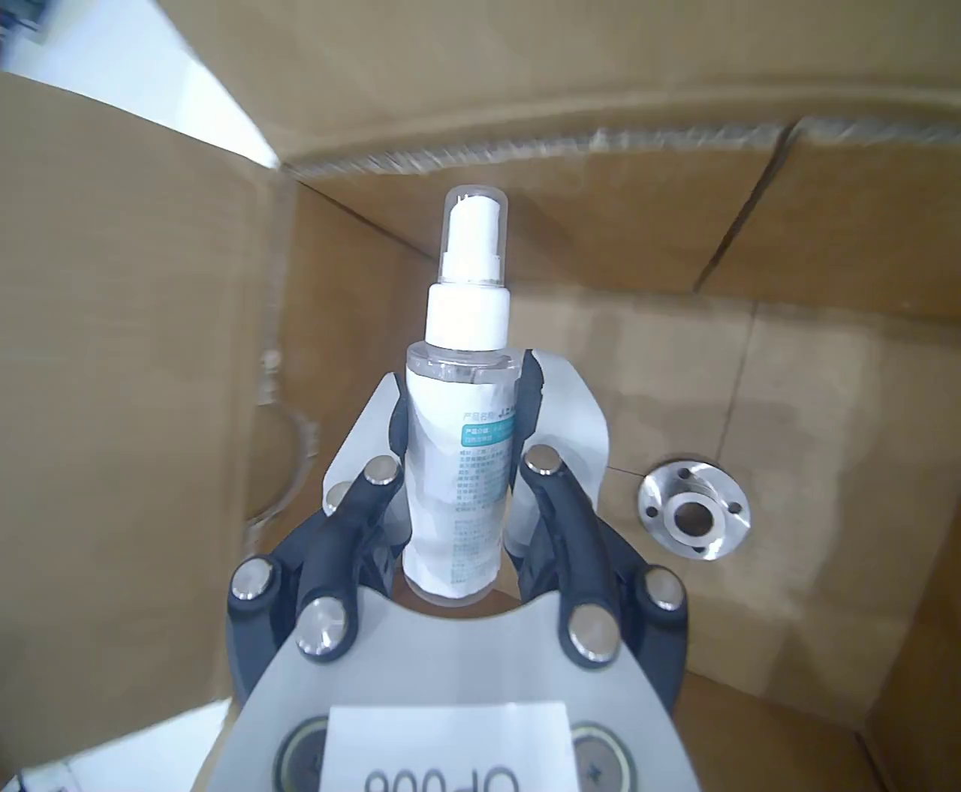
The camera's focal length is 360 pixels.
1. When painting this scene from back to front, would the spray bottle @ column 462, row 375 be painted after the round metal flange @ column 692, row 507? Format: JSON
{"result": "yes"}
2. In a copy of this image mirrored top-to-bottom, is the round metal flange @ column 692, row 507 to the right or left of the spray bottle @ column 462, row 375? Format: JSON
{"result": "right"}
3. Which is horizontally closer to the right edge of the image, the spray bottle @ column 462, row 375 or the round metal flange @ column 692, row 507? Format: JSON
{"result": "the round metal flange"}
4. If a loop walks image rows from top to bottom, which of the round metal flange @ column 692, row 507 or the spray bottle @ column 462, row 375 does it hit last? Format: JSON
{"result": "the round metal flange"}
5. Moving straight from the camera at a steady speed, which of the spray bottle @ column 462, row 375 or the round metal flange @ column 692, row 507 would be reached later? Format: JSON
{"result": "the round metal flange"}
